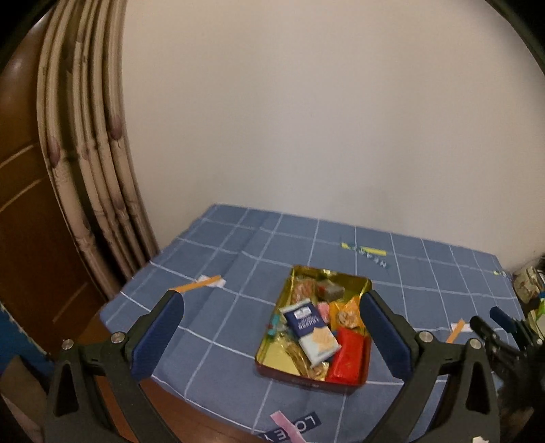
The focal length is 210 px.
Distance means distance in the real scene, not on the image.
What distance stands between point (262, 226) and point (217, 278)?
25.0 centimetres

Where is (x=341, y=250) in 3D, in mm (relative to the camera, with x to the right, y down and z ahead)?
(195, 52, 565)

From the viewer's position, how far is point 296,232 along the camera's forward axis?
640 millimetres

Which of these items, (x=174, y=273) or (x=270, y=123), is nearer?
(x=174, y=273)

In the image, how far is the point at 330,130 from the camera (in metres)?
0.535

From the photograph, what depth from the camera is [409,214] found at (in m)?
0.574

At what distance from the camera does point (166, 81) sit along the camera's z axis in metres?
0.575

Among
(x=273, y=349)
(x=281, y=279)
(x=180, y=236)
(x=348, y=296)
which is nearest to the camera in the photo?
(x=273, y=349)

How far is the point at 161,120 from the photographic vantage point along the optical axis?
67.8 cm

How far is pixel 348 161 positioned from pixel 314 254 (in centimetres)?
29.0

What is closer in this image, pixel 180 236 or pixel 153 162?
pixel 180 236

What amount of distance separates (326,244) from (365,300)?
0.503m

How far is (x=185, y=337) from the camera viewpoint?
0.342m

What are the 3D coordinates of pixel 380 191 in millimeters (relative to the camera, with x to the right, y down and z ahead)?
(334, -123, 577)

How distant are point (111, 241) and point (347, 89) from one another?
1.134 metres

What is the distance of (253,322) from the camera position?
0.383 meters

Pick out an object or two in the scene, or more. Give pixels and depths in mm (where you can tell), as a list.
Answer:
- pale wall (307, 119): 540 mm
- blue checked cloth (238, 259): 533 mm
- orange packet (347, 312): 352 mm
- red packet (347, 358): 283 mm
- gold-lined tin (298, 273): 452 mm
- curtain (92, 164)

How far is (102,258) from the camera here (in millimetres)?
790
